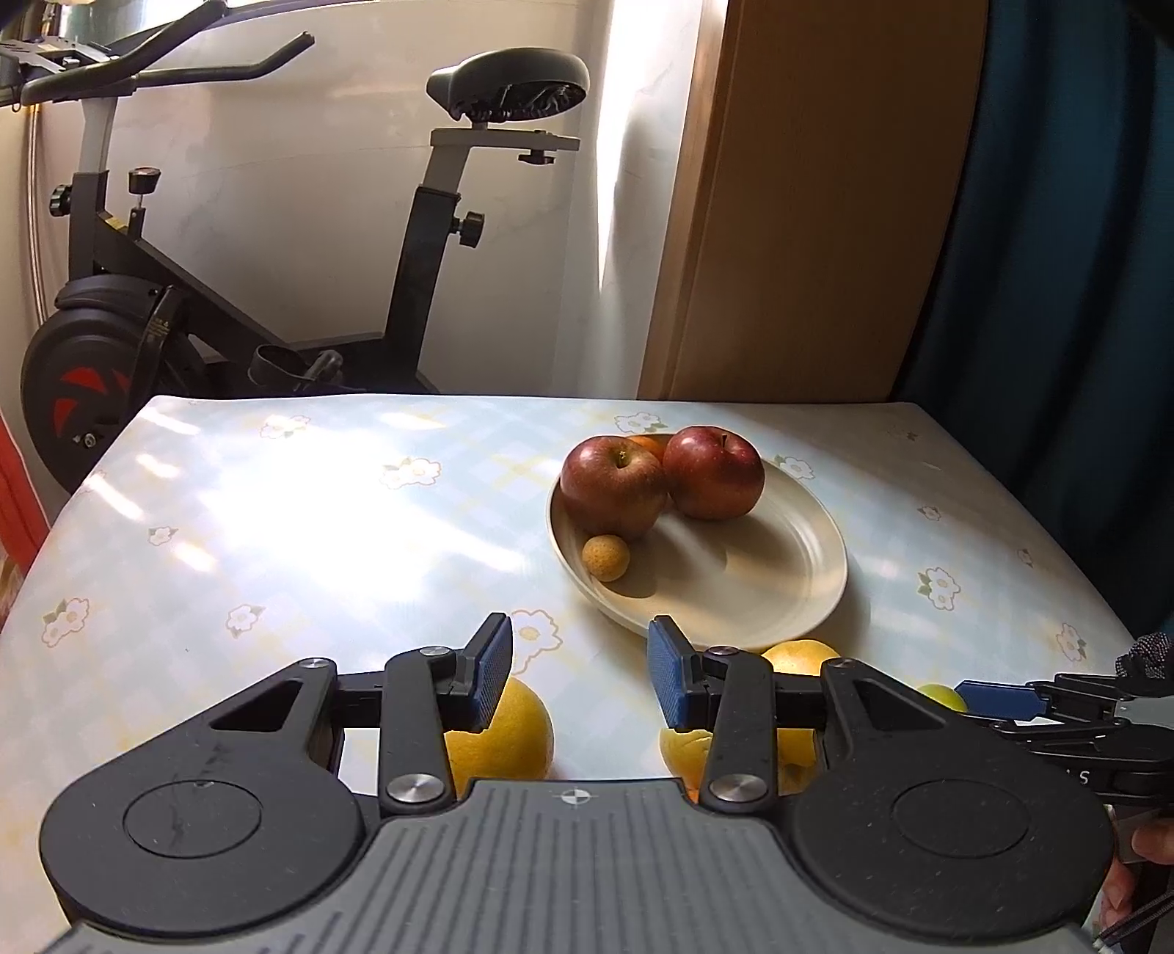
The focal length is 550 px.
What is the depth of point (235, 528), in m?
0.327
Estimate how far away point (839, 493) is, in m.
0.432
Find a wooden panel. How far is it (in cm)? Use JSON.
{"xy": [808, 199], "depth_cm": 43.7}
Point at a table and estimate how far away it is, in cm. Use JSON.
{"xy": [294, 529], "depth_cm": 33.5}
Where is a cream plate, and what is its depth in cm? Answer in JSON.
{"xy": [764, 588], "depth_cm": 33.3}
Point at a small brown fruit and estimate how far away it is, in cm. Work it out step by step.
Pixel: (606, 558)
Edge pixels: (580, 559), (630, 559)
Span in pixels = 630 − 580 = 50 px
True span ≈ 2.9 cm
Distance from the camera = focal length × true span ÷ span in pixels = 550 × 2.9 ÷ 50 = 31.9 cm
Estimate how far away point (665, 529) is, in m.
0.367
